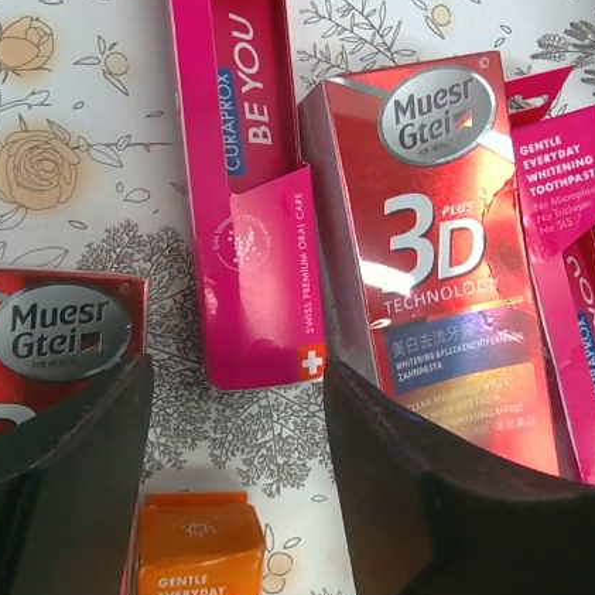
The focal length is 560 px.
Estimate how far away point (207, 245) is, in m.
0.16
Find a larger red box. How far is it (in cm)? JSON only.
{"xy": [436, 257], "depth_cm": 16.5}
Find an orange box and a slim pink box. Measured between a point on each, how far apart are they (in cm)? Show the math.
Orange box: pixel (195, 568), depth ≈ 16.1 cm
Slim pink box: pixel (236, 173), depth ≈ 16.0 cm
Difference in the image plane ≈ 11.6 cm
Depth difference = 16.1 - 16.0 = 0.1 cm
Straight-line distance = √(difference in the image plane² + depth difference²) = √(11.6² + 0.1²) = 11.6 cm
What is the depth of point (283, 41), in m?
0.17
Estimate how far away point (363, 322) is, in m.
0.16
